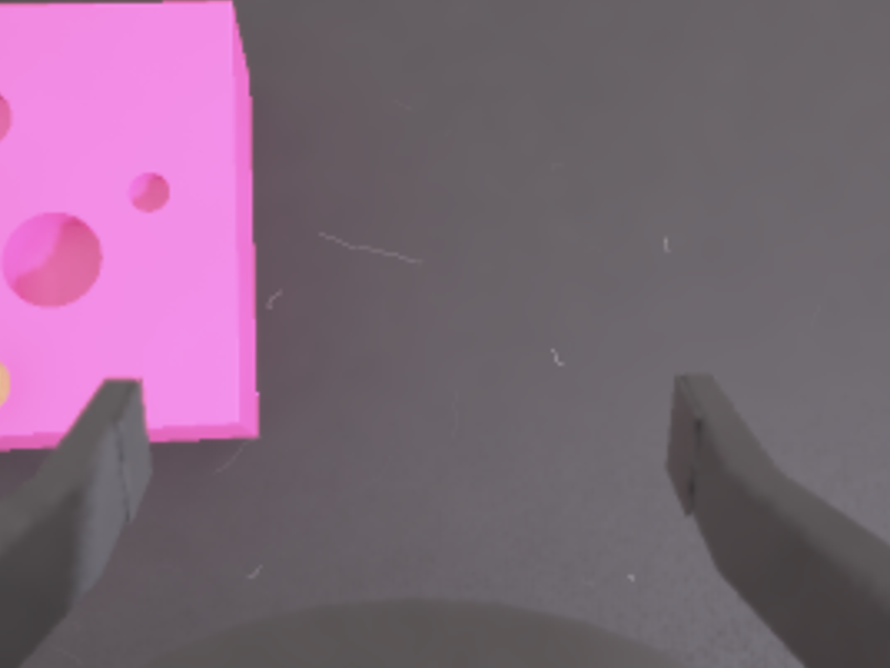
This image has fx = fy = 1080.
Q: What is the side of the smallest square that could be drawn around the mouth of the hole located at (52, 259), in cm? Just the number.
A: 3.3
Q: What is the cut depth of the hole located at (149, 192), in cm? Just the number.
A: 0.8
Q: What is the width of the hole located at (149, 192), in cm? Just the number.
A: 1.4
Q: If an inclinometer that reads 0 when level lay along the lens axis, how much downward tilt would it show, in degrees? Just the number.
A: 80
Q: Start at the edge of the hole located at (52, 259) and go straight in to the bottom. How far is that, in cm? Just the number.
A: 1.7
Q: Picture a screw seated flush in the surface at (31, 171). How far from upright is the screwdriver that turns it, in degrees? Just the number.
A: 0
